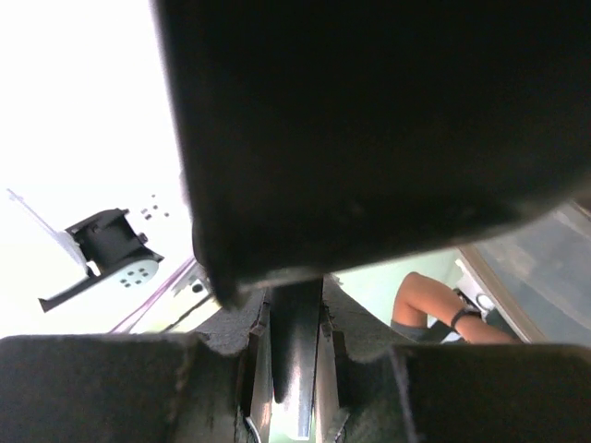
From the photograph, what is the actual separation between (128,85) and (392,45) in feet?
2.363

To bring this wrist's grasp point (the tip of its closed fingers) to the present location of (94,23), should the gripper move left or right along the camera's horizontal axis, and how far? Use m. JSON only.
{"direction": "left", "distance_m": 0.330}

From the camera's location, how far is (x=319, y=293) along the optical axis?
89 mm

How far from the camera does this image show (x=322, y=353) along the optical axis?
0.082 m

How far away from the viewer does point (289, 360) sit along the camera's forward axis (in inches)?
3.81

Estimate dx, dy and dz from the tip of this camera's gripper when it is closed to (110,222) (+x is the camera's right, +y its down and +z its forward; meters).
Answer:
(-0.230, -0.015, 0.292)

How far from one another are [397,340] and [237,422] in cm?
3.4

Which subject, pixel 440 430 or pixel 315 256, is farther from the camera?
pixel 315 256

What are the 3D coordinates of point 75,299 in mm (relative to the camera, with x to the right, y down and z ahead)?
(-244, 85, 391)

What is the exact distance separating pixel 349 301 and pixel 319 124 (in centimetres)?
5.9

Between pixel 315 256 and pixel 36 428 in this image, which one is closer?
pixel 36 428

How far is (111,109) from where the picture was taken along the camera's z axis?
66.3cm

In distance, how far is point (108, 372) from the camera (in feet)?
0.104

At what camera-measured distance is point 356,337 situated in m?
0.074

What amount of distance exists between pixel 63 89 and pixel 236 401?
2.398ft

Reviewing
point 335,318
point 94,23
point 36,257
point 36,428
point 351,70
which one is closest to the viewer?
point 36,428

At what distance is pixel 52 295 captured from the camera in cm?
37.9

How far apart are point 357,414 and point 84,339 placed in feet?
0.134

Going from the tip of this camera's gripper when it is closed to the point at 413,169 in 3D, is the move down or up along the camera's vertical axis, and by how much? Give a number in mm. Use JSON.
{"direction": "up", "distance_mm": 25}

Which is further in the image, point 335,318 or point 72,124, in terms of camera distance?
point 72,124

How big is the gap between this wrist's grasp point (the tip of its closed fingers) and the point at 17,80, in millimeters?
676

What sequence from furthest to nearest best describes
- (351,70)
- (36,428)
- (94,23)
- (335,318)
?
(94,23) > (335,318) > (351,70) > (36,428)

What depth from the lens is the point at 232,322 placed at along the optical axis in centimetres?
8.2

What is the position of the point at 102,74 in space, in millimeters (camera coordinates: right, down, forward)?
(-344, -258, 626)

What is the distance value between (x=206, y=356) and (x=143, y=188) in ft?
2.648

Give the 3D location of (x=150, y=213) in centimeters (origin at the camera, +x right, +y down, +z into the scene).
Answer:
(-18.2, -1.0, 44.3)

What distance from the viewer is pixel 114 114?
2.205 feet
